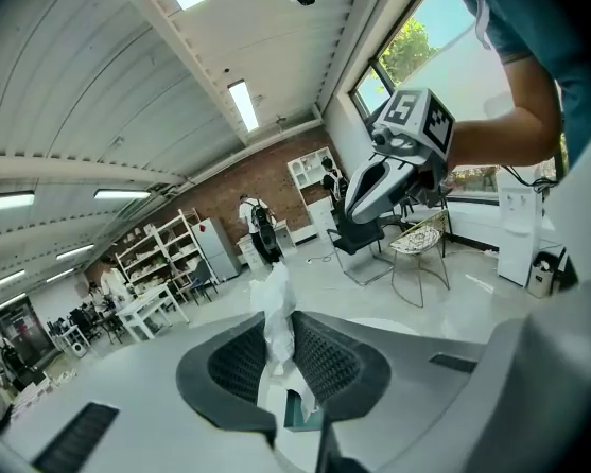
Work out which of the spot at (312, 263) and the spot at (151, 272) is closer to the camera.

spot at (312, 263)

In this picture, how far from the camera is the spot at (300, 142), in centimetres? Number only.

514

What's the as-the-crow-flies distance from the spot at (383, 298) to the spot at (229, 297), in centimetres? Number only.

341

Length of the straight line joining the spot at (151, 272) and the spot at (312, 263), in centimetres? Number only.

588

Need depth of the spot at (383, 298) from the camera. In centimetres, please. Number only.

201

